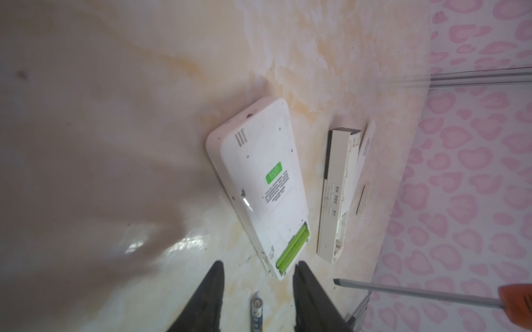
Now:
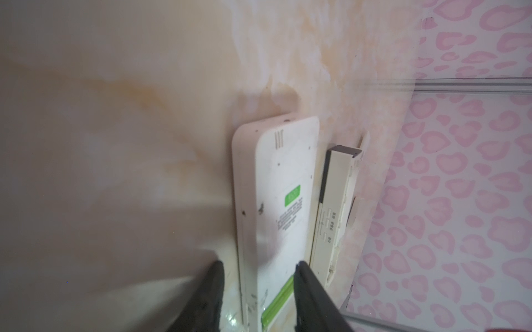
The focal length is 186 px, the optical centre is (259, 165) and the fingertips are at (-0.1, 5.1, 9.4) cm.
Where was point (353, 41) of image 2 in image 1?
[348, 35]
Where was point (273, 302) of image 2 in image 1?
[284, 253]
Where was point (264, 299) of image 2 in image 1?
[272, 253]
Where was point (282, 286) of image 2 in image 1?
[289, 241]
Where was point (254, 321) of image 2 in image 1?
[271, 268]
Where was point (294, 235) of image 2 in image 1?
[289, 201]
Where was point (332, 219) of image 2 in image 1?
[336, 193]
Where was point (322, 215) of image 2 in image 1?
[327, 191]
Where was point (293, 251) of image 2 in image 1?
[292, 212]
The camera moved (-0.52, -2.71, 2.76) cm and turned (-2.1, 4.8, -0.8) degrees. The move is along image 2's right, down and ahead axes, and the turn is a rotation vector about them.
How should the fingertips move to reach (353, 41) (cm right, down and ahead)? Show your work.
In image 1: (348, 35)
Lens distortion: small
Without the rotation = (348, 35) rotated by (2.1, -4.8, 0.8) degrees = (333, 31)
Disparity in x = 333 - 353 = -20 px
Pixels from centre = 333 - 259 = 74 px
Depth = (focal length * move right - pixels from centre * move ahead) / disparity = (186 * (-0.52) - 74 * 2.76) / (-20) = (-96.72 - 204.24) / (-20) = -300.96 / (-20) = 15.0 cm
Right of the camera: about 7.6 cm
Down from the camera: about -9.4 cm
Offset = (right, down, depth) - fingertips = (7.6, -9.4, 15.0) - (-0.1, 5.1, 9.4) = (7.7, -14.5, 5.6) cm
Is that point where the fingertips would close? no
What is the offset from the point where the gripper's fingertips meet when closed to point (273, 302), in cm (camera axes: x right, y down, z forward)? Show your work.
In image 1: (284, 253)
Lens distortion: small
Without the rotation = (284, 253) rotated by (2.1, -4.8, 0.8) degrees = (267, 244)
Disparity in y = 244 - 302 = -58 px
Pixels from centre = 244 - 165 = 79 px
Depth = (focal length * move down - pixels from centre * move ahead) / disparity = (186 * (-2.71) - 79 * 2.76) / (-58) = (-504.06 - 218.04) / (-58) = -722.1 / (-58) = 12.5 cm
Right of the camera: about 1.0 cm
Down from the camera: about 8.6 cm
Offset = (right, down, depth) - fingertips = (1.0, 8.6, 12.5) - (-0.1, 5.1, 9.4) = (1.1, 3.5, 3.1) cm
Is that point where the fingertips would close? no
